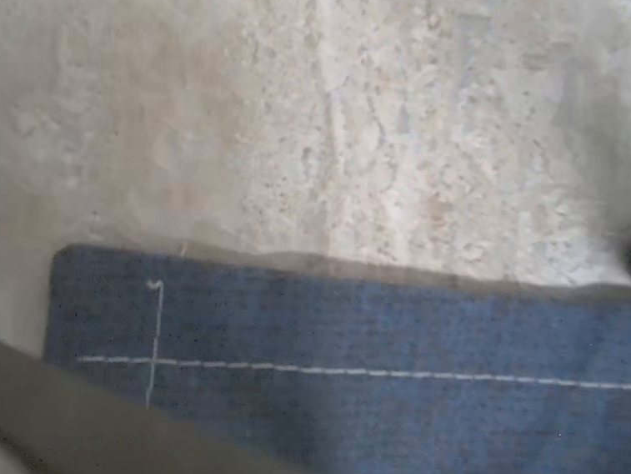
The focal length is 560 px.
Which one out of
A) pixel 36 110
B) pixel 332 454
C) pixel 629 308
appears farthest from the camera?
pixel 629 308

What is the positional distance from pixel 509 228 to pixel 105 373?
3.18 inches

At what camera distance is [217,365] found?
0.099 meters

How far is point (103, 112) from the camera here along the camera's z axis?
8.9 cm

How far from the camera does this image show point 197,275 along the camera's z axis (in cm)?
9.7

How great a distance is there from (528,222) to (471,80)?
0.093 feet

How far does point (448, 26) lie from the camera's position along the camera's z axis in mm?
111

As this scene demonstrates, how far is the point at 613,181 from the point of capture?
0.414ft

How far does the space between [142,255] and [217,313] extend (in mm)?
17

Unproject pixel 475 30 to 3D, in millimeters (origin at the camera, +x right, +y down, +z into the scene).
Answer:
(29, -37, 113)

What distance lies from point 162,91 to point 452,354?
0.071 meters

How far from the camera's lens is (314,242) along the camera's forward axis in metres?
0.104

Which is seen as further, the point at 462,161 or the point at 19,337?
the point at 462,161

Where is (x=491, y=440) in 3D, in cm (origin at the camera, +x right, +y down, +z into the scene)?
(3.2, 3.7, 11.8)

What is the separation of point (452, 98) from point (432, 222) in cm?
2.2

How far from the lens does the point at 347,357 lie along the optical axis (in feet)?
0.354

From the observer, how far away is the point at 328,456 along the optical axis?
10.8 centimetres

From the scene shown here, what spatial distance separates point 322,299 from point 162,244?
0.101ft

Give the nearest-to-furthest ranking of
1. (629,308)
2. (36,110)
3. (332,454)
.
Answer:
(36,110) < (332,454) < (629,308)

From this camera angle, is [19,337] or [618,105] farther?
[618,105]

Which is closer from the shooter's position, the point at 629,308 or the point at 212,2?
the point at 212,2

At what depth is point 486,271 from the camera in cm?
11.7

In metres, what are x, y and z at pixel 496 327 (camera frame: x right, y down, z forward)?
(0.033, 0.016, 0.118)
